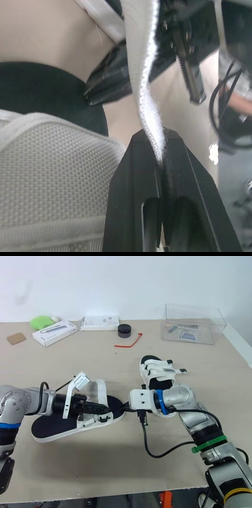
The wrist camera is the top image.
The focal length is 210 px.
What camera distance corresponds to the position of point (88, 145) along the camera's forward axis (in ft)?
0.337

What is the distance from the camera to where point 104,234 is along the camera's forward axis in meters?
0.054

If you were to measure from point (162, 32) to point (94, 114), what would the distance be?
7.2cm

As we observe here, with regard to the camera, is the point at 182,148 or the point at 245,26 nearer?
the point at 182,148

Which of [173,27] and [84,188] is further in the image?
[173,27]

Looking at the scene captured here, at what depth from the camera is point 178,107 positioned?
11.01 inches

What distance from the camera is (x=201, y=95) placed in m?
0.173

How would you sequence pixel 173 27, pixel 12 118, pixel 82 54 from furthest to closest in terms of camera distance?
pixel 82 54 → pixel 173 27 → pixel 12 118

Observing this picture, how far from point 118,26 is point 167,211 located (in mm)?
189

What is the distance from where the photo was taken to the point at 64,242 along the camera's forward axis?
7.6cm

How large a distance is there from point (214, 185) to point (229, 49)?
0.110m

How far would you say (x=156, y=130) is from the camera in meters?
0.071

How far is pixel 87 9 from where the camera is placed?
19.6cm

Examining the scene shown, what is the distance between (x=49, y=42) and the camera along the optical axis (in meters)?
0.159

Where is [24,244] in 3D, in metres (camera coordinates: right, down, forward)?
(-0.034, 0.040, 0.071)

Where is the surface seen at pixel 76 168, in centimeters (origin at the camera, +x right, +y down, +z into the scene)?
(-2.2, 1.8, 9.1)

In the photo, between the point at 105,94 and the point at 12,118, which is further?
the point at 105,94

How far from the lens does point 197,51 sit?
138mm

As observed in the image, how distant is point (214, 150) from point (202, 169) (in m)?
0.280

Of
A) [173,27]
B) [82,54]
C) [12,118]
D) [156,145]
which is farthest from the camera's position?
[82,54]

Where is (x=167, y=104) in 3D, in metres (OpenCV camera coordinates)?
(0.053, -0.028, 0.263)

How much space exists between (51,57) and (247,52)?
5.22 inches

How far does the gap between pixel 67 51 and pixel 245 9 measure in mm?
128
